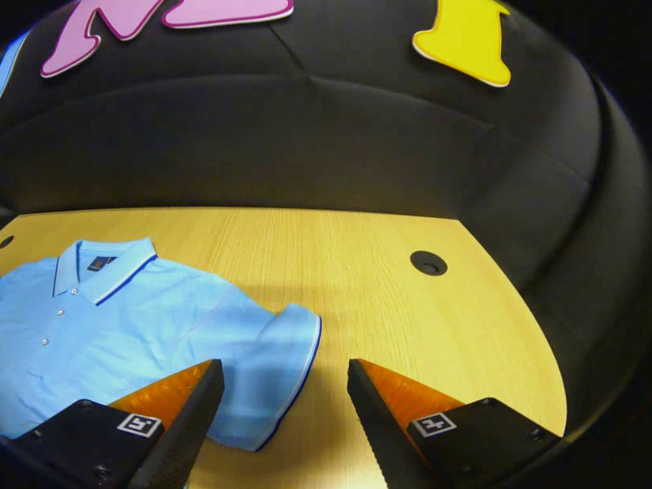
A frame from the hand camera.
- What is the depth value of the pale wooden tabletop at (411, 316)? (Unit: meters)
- 0.245 m
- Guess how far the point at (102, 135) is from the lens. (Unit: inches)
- 9.6 in
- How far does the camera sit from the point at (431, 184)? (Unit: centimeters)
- 38.7 cm
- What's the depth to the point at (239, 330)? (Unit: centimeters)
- 20.5 cm
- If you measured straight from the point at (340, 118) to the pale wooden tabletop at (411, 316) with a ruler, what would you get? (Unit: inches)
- 11.0 in
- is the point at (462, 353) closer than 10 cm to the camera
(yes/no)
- No
